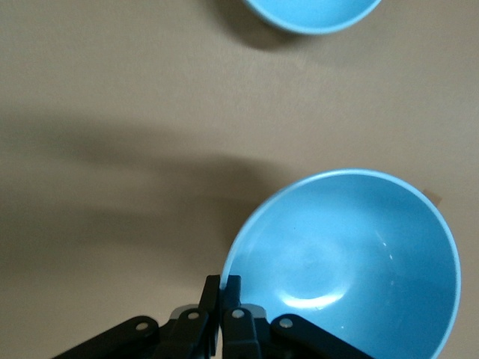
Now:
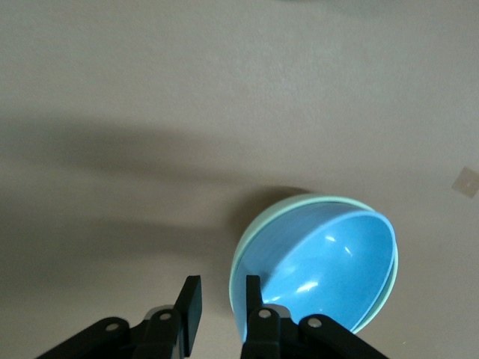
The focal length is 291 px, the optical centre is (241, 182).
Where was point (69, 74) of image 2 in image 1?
[87, 113]
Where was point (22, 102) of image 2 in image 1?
[46, 137]
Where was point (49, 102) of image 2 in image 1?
[69, 137]
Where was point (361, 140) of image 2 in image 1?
[336, 167]
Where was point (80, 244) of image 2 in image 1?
[92, 257]
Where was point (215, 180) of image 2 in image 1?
[211, 202]
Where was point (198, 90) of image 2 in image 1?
[197, 127]
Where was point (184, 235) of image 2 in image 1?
[183, 248]
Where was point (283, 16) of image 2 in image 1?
[269, 65]
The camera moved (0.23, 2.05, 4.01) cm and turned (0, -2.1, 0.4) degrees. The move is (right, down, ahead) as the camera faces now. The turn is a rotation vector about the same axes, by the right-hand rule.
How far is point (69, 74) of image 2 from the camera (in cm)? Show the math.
In image 1: (87, 113)
Lens distortion: small
With the camera's turn undone = (87, 113) rotated by (0, 2.1, -0.4) degrees = (100, 115)
Parallax in y = 115 - 74 = 41 px
Pixels from centre = 115 - 182 = -67 px
Depth = (focal length * move down - pixels from centre * move ahead) / parallax = (291 * 2.05 - (-67) * 4.01) / 41 = (596.55 - (-268.67)) / 41 = 865.22 / 41 = 21.1 cm
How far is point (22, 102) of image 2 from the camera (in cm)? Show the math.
In image 1: (46, 137)
Lens distortion: small
With the camera's turn undone = (46, 137) rotated by (0, 2.1, -0.4) degrees = (61, 139)
Parallax in x = 61 - 22 = 39 px
Pixels from centre = 61 - 241 = -180 px
Depth = (focal length * move right - pixels from centre * move ahead) / parallax = (291 * 0.23 - (-180) * 4.01) / 39 = (66.93 - (-721.8)) / 39 = 788.73 / 39 = 20.2 cm
